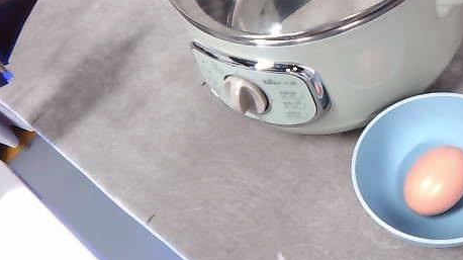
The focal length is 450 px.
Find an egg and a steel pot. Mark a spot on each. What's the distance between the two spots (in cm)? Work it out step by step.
Egg: at (439, 177), depth ≈ 33.9 cm
Steel pot: at (310, 39), depth ≈ 30.6 cm
Difference across the image ≈ 13.3 cm
Depth difference = 33.9 - 30.6 = 3.3 cm
Total distance = √(difference across the image² + depth difference²) = √(13.3² + 3.3²) = 13.7 cm
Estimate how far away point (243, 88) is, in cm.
35.1
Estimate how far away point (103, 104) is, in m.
0.524
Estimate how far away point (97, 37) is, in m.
0.576
